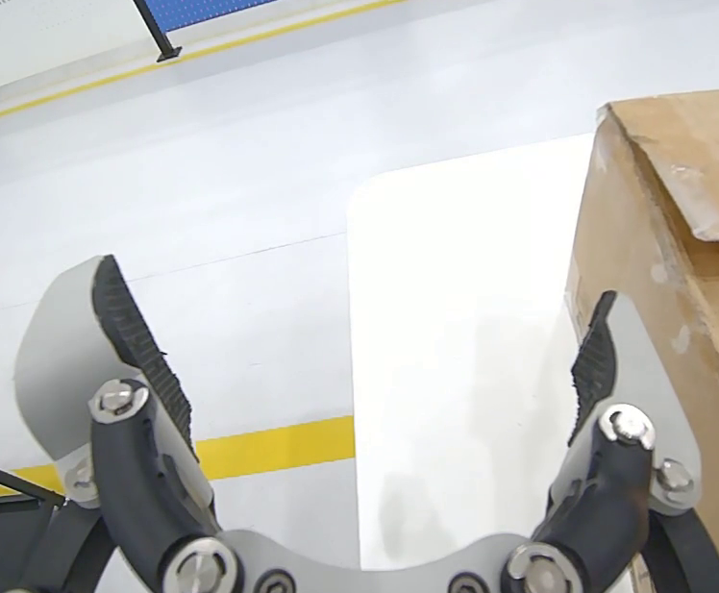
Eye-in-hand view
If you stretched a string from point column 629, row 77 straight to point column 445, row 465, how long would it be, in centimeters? roughly 185 cm
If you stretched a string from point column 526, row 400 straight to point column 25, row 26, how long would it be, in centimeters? roughly 333 cm
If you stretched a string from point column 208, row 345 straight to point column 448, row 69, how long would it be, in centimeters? roughly 147 cm
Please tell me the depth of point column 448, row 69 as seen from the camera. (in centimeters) roughly 188 cm
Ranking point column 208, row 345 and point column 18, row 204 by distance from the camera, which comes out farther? point column 18, row 204
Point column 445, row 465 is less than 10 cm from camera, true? no
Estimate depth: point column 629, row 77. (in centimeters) roughly 160 cm
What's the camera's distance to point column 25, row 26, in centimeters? roughly 244 cm
